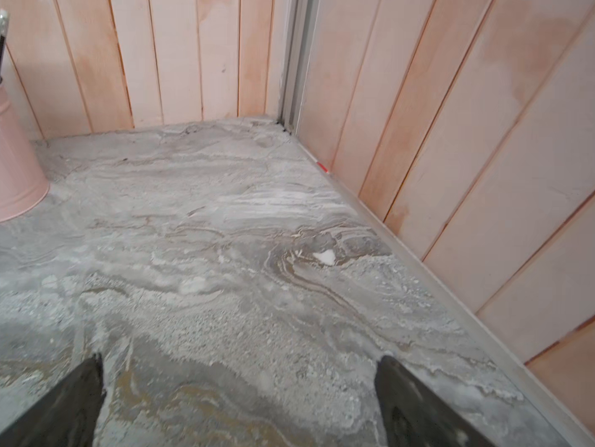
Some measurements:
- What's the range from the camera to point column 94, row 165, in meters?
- 0.34 m
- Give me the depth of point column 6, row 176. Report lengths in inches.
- 9 in
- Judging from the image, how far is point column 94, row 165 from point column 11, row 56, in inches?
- 6 in
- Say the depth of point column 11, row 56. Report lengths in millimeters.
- 293 mm
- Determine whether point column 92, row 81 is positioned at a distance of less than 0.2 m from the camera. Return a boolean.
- False
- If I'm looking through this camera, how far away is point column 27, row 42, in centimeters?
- 29 cm
